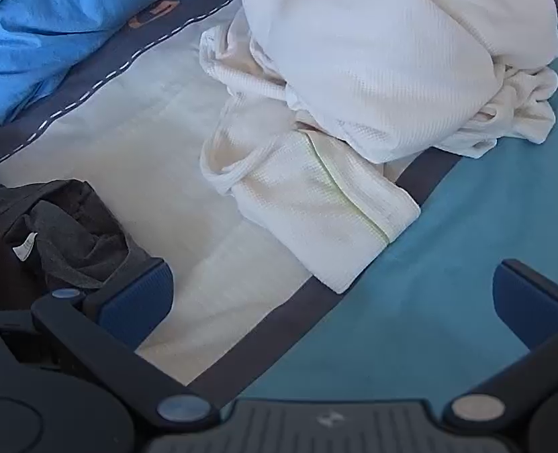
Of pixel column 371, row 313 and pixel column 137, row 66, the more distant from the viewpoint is pixel column 137, row 66.
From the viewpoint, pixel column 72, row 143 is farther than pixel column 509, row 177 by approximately 0.115 m.
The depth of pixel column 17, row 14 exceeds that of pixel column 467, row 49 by 0.131 m.
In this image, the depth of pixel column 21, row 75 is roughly 0.478 m.
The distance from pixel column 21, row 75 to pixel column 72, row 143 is 0.117 m.
